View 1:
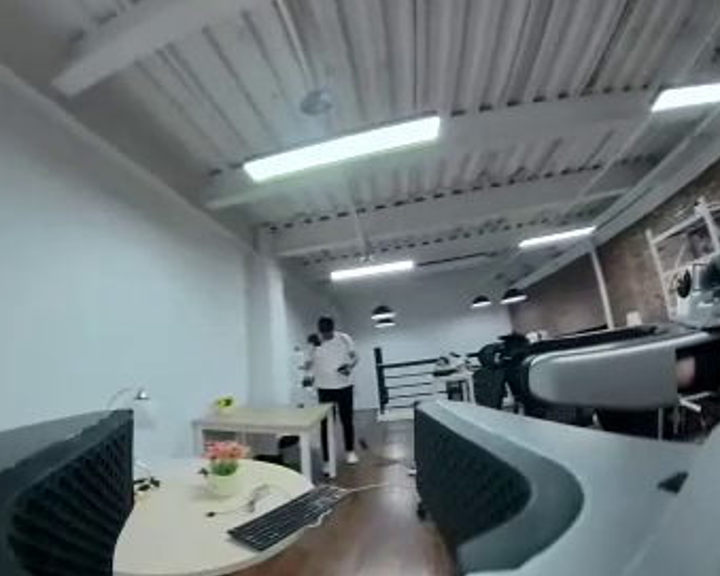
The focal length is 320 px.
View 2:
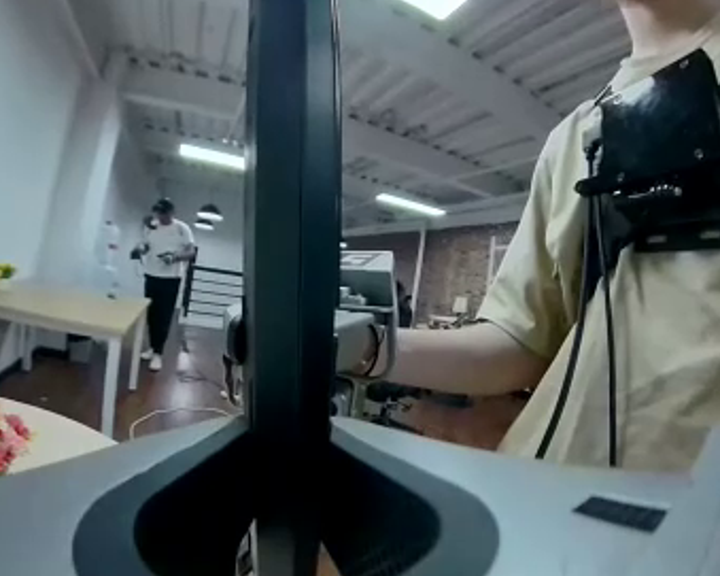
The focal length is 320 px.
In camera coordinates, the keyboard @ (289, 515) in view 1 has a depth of 0.85m.
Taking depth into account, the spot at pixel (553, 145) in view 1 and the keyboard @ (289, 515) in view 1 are 3.92m apart.
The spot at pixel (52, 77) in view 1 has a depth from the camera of 0.96m.
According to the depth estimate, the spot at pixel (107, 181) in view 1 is 1.54m from the camera.
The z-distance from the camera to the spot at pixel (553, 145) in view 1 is 3.17m.
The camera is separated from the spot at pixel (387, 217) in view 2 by 5.89m.
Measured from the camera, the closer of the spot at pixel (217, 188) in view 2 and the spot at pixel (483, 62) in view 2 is the spot at pixel (483, 62) in view 2.
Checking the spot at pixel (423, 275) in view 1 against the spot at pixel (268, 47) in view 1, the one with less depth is the spot at pixel (268, 47) in view 1.
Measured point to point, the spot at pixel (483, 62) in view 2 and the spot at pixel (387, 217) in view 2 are 3.77m apart.
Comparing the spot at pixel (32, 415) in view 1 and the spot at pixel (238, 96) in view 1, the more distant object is the spot at pixel (238, 96) in view 1.
